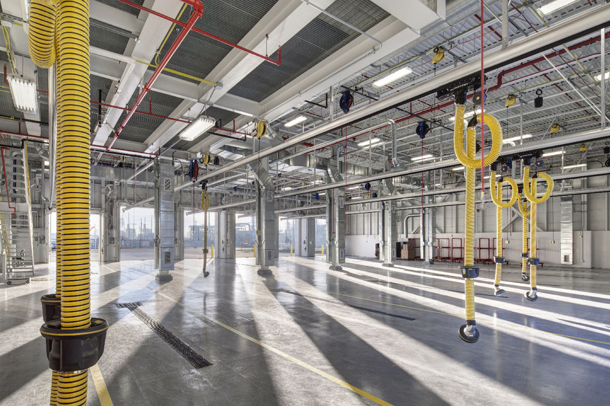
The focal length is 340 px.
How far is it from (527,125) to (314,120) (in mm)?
11807

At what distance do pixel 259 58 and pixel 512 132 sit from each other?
1720 cm

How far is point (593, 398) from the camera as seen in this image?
4.96 meters

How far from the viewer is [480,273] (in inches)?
836

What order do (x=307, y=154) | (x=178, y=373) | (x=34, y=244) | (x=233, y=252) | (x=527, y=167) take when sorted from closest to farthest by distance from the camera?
(x=178, y=373)
(x=527, y=167)
(x=307, y=154)
(x=34, y=244)
(x=233, y=252)

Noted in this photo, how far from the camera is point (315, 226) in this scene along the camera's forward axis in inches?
1562

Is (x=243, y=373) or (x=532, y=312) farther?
(x=532, y=312)

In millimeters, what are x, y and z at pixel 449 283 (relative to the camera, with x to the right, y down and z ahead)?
(6894, 3820, 16593)

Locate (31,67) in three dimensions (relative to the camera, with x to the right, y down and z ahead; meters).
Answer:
(-6.68, -3.31, 8.31)

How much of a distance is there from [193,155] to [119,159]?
723 cm

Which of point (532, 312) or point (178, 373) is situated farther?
point (532, 312)

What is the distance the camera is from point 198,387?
5193 millimetres

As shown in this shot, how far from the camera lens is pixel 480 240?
30.8 m

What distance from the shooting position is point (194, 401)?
4.75 meters

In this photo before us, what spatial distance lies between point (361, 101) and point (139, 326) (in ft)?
38.2

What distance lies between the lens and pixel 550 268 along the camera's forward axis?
80.8 ft

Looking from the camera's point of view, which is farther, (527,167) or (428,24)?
(527,167)

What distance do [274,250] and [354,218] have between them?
22694 millimetres

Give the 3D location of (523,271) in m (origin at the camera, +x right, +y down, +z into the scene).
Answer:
(6.28, 1.97, 10.00)

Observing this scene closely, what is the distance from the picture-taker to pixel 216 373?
5.71m

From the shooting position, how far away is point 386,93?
14.3 m

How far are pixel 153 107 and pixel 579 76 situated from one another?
15.5m

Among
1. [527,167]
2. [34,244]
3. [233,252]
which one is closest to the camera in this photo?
[527,167]
